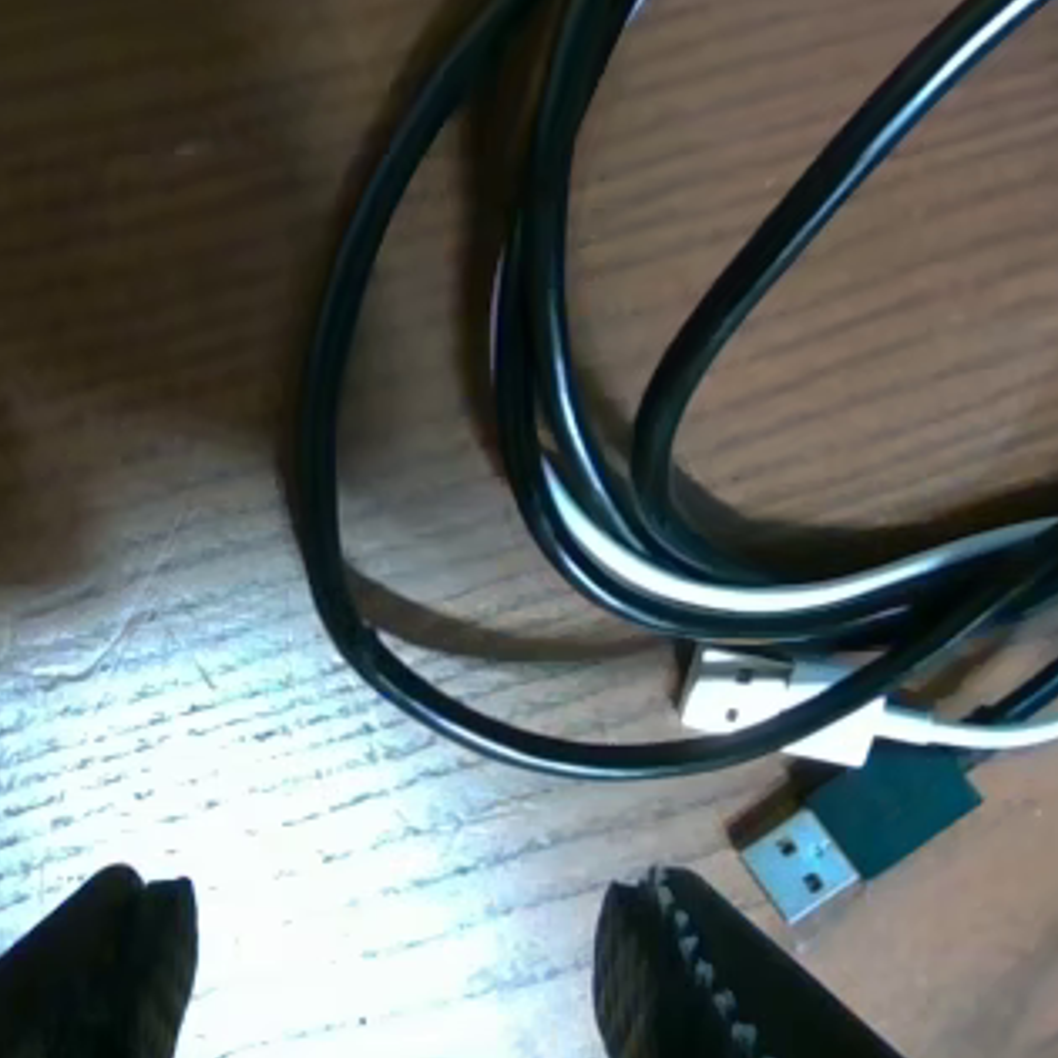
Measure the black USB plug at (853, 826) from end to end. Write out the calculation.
Real size ≈ 3.7 cm
Opposite edges: (763, 885), (962, 756)
Size in pixels = √((962 − 763)² + (885 − 756)²) = 237 px
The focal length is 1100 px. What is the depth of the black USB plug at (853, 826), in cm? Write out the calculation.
Distance = focal length × real size / size in pixels = 1100 × 3.7 / 237 = 17.2 cm
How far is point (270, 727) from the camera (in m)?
0.14
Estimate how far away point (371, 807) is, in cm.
14.4
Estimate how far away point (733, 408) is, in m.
0.14
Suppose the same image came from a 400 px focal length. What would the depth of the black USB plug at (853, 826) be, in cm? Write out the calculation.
Distance = focal length × real size / size in pixels = 400 × 3.7 / 237 = 6.2 cm
